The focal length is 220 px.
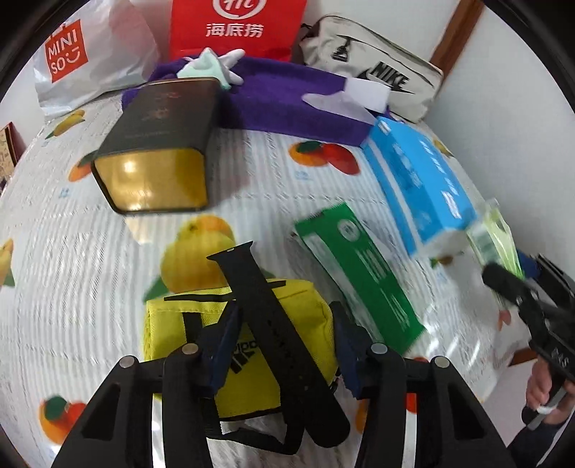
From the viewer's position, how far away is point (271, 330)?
96 mm

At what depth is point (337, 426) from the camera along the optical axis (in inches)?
2.64

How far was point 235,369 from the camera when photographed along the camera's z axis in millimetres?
96

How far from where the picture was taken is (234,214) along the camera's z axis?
0.17 m

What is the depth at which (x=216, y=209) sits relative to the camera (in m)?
0.16

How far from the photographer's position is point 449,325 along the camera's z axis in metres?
0.16

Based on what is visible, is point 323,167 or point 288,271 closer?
point 288,271

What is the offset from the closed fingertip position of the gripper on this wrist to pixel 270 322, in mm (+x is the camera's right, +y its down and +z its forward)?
(-6, -1, -32)

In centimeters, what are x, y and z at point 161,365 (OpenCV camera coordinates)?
(-4.7, 4.4, 6.6)

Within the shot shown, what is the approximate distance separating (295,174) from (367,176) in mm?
90

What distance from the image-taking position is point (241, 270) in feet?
0.38

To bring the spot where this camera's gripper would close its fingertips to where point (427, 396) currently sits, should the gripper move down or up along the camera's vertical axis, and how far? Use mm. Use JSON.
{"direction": "down", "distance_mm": 18}

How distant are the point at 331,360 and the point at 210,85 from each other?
0.728ft

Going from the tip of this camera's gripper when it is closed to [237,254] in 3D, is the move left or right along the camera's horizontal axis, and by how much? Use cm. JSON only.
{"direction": "left", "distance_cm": 2.6}

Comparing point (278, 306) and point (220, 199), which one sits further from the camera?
point (220, 199)

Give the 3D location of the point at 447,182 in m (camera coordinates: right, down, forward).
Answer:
(0.164, -0.068, 0.168)

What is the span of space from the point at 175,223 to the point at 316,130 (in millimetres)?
183

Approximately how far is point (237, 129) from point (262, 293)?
0.19 metres

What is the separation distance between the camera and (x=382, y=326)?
0.14 meters

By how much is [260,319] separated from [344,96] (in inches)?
14.04

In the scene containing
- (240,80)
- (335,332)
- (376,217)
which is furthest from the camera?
(240,80)

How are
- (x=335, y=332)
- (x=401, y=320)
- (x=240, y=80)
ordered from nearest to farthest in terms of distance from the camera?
(x=335, y=332), (x=401, y=320), (x=240, y=80)

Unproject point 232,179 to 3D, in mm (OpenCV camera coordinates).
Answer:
(-44, -60, 179)

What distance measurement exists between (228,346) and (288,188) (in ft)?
0.47

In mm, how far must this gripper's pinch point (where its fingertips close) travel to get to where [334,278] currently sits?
40

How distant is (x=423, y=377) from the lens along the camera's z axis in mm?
61

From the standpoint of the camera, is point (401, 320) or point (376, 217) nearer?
point (401, 320)
